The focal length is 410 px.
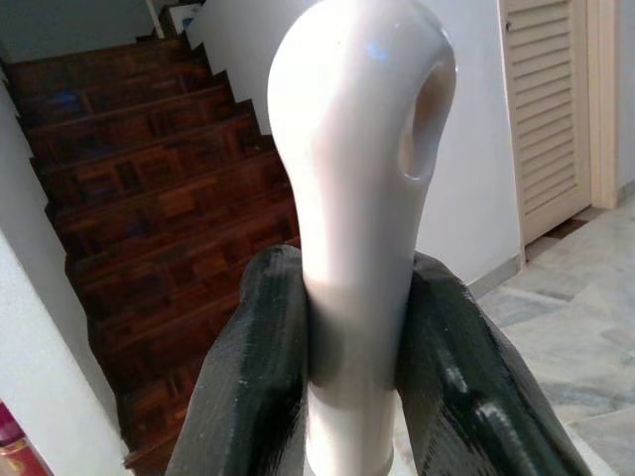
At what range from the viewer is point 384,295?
0.070 m

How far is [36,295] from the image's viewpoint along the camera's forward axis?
823 millimetres

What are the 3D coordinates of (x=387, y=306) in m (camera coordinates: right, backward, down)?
(0.012, -0.072, 0.013)

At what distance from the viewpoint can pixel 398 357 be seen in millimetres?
83

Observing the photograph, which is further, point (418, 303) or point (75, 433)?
point (75, 433)

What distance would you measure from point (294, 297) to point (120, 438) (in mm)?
1082

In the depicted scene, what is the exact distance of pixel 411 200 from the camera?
7.2cm

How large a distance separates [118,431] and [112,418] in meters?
0.033

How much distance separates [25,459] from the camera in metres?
1.053

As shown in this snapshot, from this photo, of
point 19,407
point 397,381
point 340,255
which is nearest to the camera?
point 340,255

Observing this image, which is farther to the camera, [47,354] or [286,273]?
[47,354]

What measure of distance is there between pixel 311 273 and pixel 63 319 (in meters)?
1.044

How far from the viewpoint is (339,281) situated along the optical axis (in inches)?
2.68

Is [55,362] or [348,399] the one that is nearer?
[348,399]

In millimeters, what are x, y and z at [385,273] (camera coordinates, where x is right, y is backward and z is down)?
(11, -68, 6)

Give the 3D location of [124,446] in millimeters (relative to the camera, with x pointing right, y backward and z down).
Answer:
(-459, -940, 495)

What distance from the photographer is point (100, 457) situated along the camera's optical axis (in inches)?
36.11

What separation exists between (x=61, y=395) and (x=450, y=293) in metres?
1.033

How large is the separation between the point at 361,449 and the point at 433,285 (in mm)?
45

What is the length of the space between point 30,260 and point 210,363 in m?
1.029

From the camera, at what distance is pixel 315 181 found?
0.210 ft

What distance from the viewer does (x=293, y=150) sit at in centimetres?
6.4

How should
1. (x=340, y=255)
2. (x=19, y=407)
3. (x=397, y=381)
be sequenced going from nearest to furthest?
(x=340, y=255) < (x=397, y=381) < (x=19, y=407)
